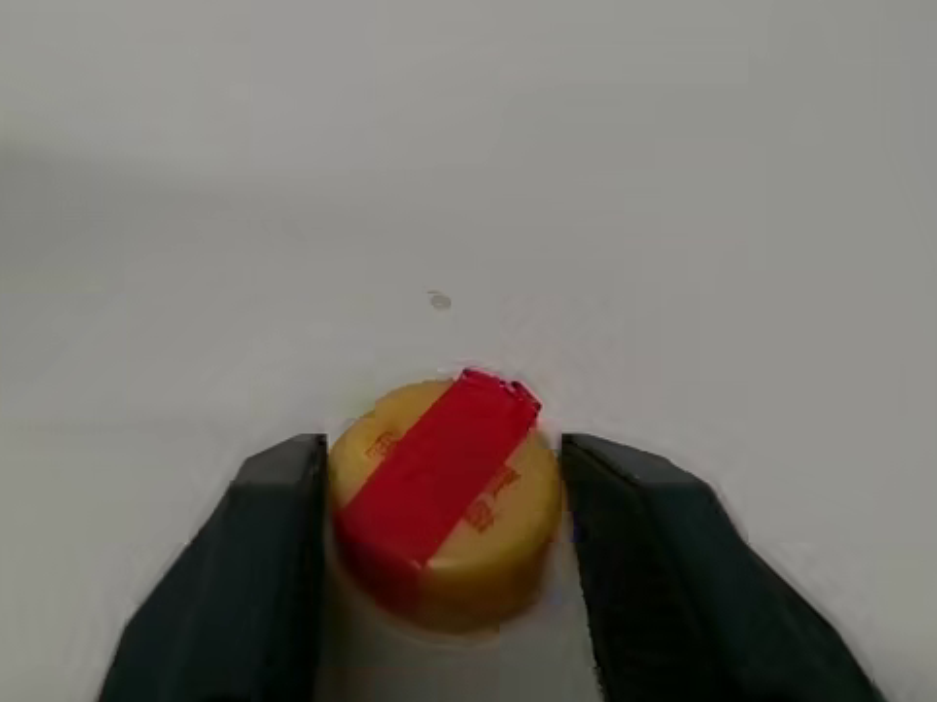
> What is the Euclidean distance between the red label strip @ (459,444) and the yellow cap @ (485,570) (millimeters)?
Just about 15 mm.
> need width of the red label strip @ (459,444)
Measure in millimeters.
The red label strip @ (459,444): about 11 mm.
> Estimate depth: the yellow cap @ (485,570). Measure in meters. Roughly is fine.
Maybe 0.08 m.
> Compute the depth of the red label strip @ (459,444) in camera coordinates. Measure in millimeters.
About 92 mm.
